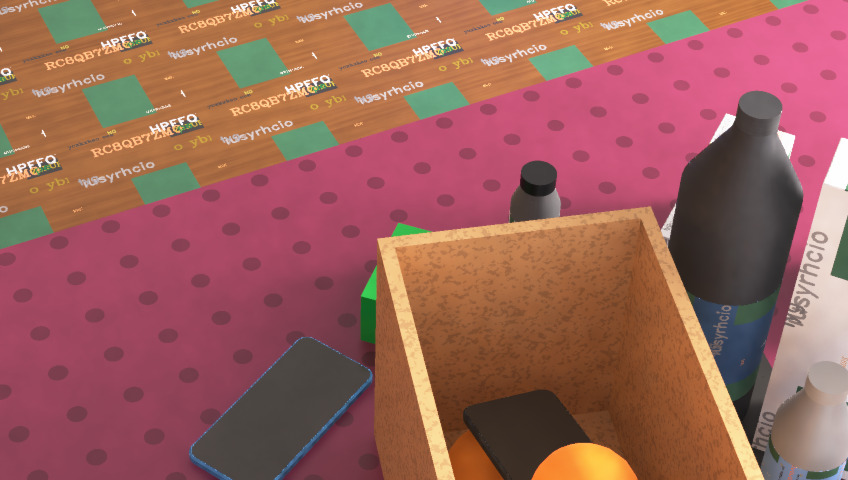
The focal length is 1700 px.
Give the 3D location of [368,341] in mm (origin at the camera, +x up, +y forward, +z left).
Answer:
(-85, 1417, 46)

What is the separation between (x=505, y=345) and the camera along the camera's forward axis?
1.286m

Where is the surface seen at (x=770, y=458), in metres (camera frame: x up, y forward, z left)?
(-0.158, 1.230, -0.251)

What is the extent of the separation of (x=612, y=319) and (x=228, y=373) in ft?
1.058

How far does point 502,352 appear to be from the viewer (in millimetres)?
1291

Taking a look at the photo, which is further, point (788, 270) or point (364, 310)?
point (788, 270)

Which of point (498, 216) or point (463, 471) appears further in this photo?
point (498, 216)

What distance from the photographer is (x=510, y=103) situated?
1.638 meters

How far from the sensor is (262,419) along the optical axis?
134.6 centimetres

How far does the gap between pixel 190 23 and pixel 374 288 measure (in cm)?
146.2

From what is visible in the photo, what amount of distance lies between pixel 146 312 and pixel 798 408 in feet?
1.819

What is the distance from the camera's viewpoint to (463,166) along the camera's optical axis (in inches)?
61.93

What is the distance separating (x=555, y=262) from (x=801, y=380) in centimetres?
21.4

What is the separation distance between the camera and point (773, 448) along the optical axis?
48.10 inches

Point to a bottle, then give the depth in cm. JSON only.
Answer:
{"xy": [737, 238], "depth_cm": 119.8}

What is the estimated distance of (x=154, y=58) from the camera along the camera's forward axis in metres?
2.689

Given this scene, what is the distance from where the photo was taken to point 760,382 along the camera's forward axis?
1.399m
